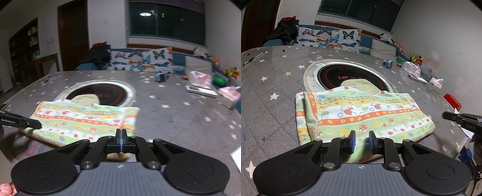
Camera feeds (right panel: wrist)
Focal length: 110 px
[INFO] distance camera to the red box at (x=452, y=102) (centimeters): 119
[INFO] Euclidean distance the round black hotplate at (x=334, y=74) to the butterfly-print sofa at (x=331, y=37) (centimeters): 166
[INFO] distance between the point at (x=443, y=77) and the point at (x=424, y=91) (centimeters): 163
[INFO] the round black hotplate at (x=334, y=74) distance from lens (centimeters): 34
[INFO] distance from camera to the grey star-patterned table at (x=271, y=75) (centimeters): 23
